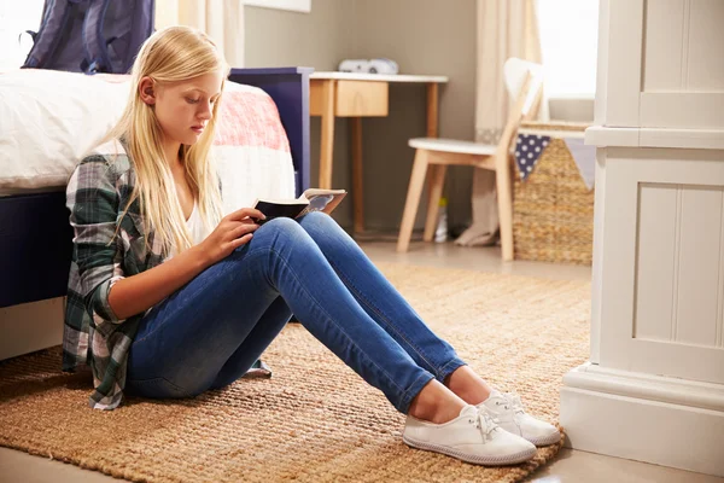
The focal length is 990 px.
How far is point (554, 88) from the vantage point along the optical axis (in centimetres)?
398

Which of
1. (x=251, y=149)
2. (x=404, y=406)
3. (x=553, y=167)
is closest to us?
(x=404, y=406)

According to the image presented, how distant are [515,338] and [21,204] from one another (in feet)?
3.71

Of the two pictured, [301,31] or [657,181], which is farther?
[301,31]

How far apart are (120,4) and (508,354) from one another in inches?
48.2

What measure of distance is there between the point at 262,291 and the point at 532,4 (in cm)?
275

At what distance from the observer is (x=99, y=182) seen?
5.24ft

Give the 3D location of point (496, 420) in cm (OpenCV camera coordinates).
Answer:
(20, 26, 144)

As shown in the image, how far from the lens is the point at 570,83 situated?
3.96 meters

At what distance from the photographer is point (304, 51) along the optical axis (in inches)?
163

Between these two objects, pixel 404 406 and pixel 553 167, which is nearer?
pixel 404 406

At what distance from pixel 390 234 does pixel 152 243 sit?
2707mm

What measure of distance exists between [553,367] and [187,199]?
81 centimetres

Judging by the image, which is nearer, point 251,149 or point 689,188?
point 689,188

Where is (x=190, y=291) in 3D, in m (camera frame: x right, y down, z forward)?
(-0.26, 0.08, 1.50)

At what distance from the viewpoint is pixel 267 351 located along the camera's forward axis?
2.12m

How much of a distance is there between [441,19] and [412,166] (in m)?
0.64

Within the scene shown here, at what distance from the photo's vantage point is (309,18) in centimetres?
418

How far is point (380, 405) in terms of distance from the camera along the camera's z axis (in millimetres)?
1700

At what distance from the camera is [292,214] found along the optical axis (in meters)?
1.55

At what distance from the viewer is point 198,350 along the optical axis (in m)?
1.54

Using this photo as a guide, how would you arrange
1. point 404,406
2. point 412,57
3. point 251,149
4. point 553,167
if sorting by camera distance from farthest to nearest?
point 412,57
point 553,167
point 251,149
point 404,406

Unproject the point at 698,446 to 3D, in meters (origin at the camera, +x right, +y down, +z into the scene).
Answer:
(0.48, 0.30, 1.42)
